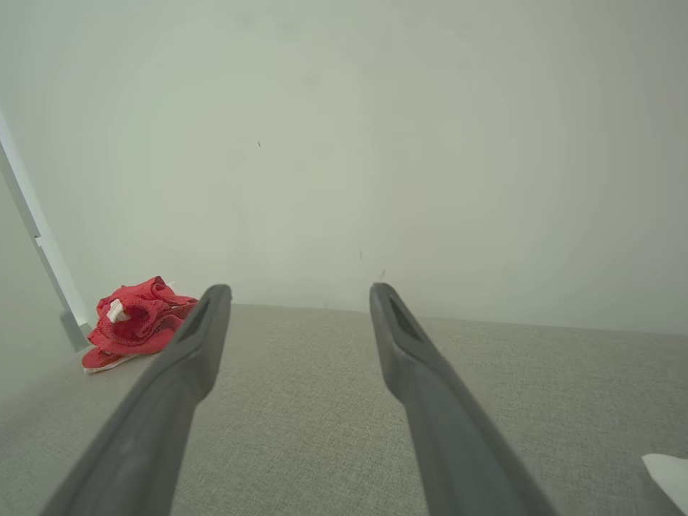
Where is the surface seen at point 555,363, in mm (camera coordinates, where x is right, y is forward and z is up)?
(165, 283, -83)

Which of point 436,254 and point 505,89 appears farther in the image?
point 436,254

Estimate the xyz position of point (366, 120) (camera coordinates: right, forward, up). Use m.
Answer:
(0.030, 0.503, 0.188)

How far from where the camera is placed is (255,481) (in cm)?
21.6

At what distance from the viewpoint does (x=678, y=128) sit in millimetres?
369

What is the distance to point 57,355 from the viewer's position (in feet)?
3.253

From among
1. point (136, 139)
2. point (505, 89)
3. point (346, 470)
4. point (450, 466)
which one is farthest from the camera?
point (136, 139)

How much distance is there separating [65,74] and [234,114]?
50.5cm

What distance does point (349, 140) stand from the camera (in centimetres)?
52.2

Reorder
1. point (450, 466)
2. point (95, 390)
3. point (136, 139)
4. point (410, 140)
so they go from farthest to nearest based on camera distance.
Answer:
point (136, 139), point (410, 140), point (95, 390), point (450, 466)

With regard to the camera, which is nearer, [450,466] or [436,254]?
[450,466]

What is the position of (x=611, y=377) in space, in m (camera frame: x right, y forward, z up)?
(0.193, 0.260, -0.086)

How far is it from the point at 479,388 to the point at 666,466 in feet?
0.355

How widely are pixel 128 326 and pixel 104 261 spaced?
26.49 inches

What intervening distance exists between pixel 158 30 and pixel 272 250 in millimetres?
434

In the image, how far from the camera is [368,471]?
0.212 meters

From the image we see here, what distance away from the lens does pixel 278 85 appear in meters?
0.545

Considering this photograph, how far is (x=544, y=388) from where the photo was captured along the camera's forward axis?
258mm

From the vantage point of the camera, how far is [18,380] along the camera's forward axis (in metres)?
0.906

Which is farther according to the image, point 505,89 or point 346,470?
point 505,89

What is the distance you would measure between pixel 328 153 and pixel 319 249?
0.504ft

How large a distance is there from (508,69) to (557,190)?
14.7 centimetres

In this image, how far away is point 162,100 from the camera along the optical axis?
2.152 ft
